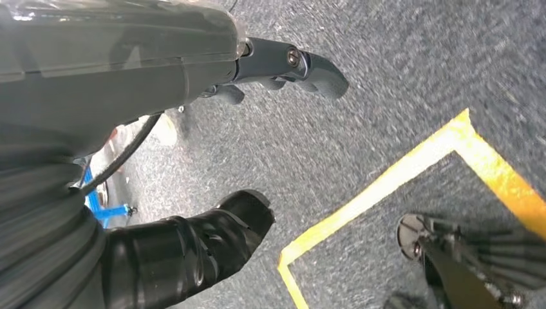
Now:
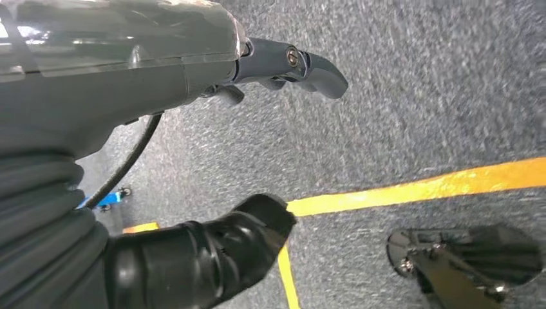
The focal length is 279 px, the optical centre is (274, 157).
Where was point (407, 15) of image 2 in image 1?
out of view
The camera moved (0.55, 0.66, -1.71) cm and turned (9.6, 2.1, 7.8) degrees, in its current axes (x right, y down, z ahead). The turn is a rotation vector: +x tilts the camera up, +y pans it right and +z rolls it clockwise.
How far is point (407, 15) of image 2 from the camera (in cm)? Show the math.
Match in image 1: out of view, so can't triangulate
Depth ≈ 19.9 cm
